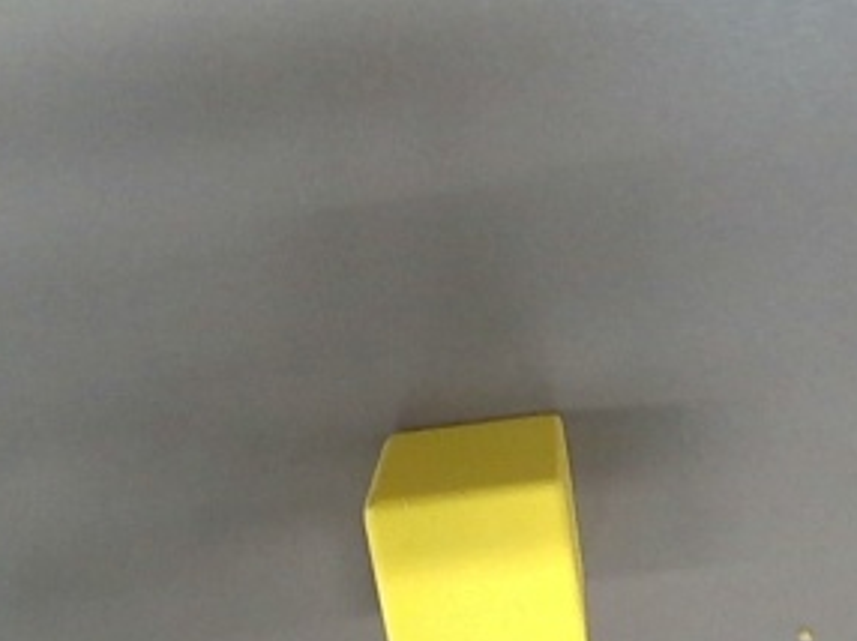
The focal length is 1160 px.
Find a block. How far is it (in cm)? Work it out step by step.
Pixel: (480, 543)
Edges: (371, 562), (576, 536)
Apparent span = √((576 - 371)² + (562 - 536)²) = 207 px
Real span ≈ 5.1 cm
Depth = focal length · real span / apparent span = 1160 · 5.1 / 207 = 28.6 cm
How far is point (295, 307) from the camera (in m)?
0.32
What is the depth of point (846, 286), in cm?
30.9
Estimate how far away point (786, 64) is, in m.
0.29
